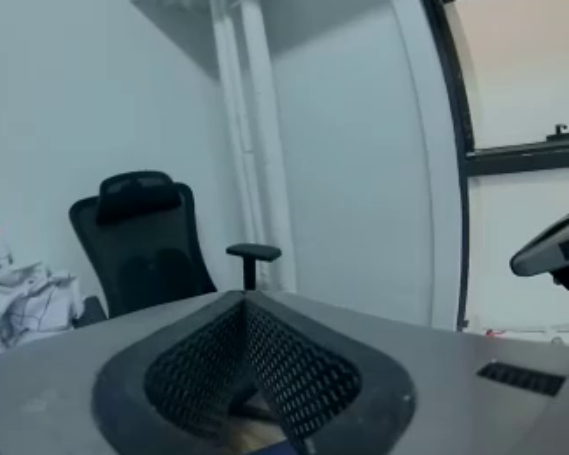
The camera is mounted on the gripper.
From the camera's viewpoint, the closer of point (259, 79) and point (337, 188) is point (259, 79).
The depth of point (345, 88) is 97 cm.
From the lens, point (72, 139) is about 77 cm away.
Point (207, 111) sits deeper in the scene than point (7, 118), by 73 cm.
Seen from the camera, point (321, 202) lies at a depth of 121 cm.
Measured point to point, point (207, 111) and point (345, 88) are 75 cm apart.
Point (337, 188) lies at a distance from point (259, 79) of about 56 cm.
In the real scene, point (321, 202) and point (7, 118) are separated by 131 cm, point to point.
